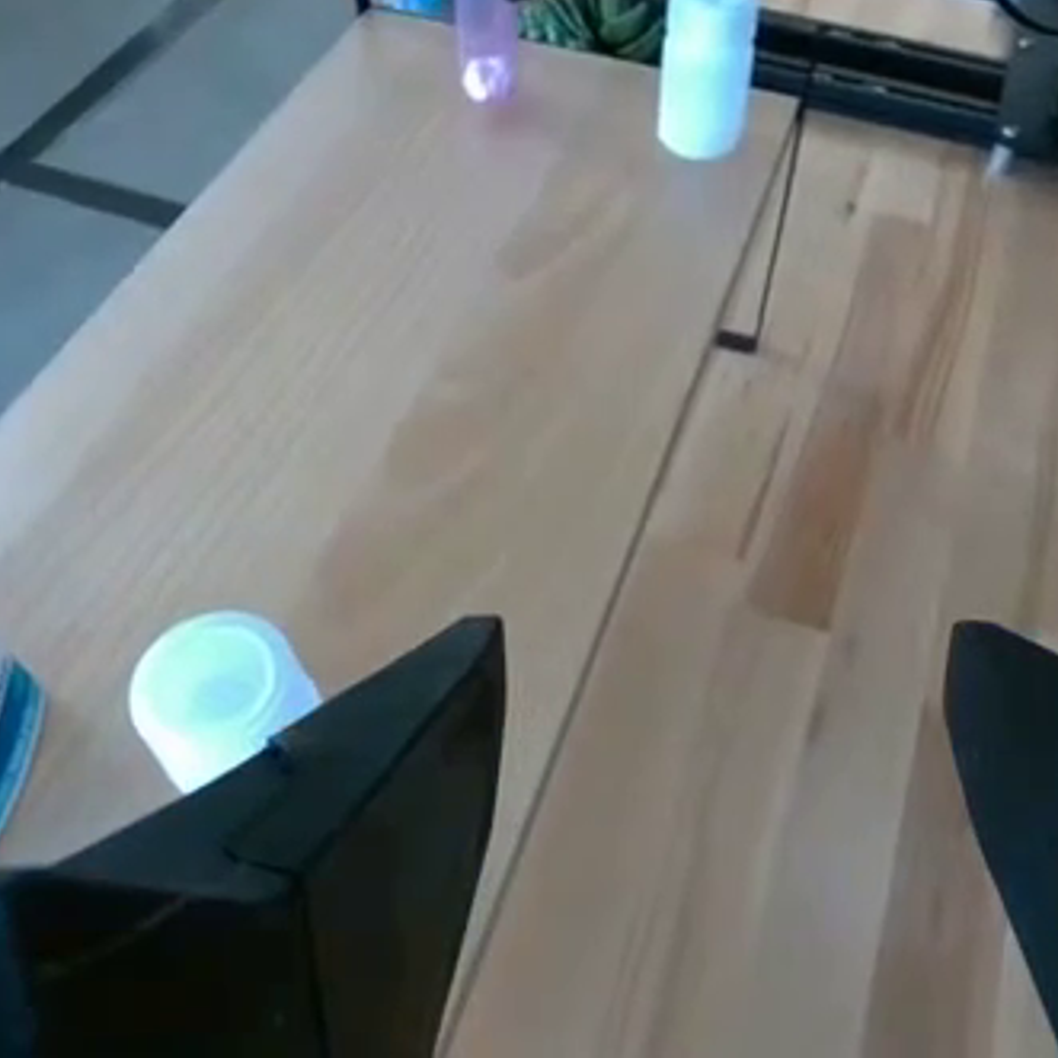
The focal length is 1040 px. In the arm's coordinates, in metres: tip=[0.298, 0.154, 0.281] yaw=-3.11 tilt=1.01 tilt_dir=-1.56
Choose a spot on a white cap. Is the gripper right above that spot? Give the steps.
White cap: pixel (222, 688)
Spot straight below the gripper: below the picture
Gap right in the picture ≈ -0.092 m
Gap up in the picture ≈ 0.042 m
Picture right, in the arm's axes = (cos(yaw), sin(yaw)) = (cos(-3.11), sin(-3.11)) = (-1.000, -0.032)
Picture up, in the arm's axes = (-sin(yaw), cos(yaw)) = (0.032, -1.000)
Move = gap right · picture right + gap up · picture up = -0.092 · (-1.000, -0.032) + 0.042 · (0.032, -1.000) = (0.093, -0.039) m
Target = tip + move = (0.298, 0.154) + (0.093, -0.039) = (0.391, 0.115) m
Distance to move = √(0.093² + (-0.039)²) = 0.101 m
Lined up (within 0.02 m)? 0.101 ≥ 0.02, so no
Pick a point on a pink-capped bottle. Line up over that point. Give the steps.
Pink-capped bottle: pixel (487, 14)
Spot straight below the gripper: below the picture
Gap right in the picture ≈ -0.068 m
Gap up in the picture ≈ 0.322 m
Picture right, in the arm's axes = (cos(yaw), sin(yaw)) = (cos(-3.11), sin(-3.11)) = (-1.000, -0.032)
Picture up, in the arm's axes = (-sin(yaw), cos(yaw)) = (0.032, -1.000)
Move = gap right · picture right + gap up · picture up = -0.068 · (-1.000, -0.032) + 0.322 · (0.032, -1.000) = (0.078, -0.320) m
Target = tip + move = (0.298, 0.154) + (0.078, -0.320) = (0.376, -0.166) m
Distance to move = √(0.078² + (-0.320)²) = 0.329 m
Lined up already (within 0.02 m)? 0.329 ≥ 0.02, so no
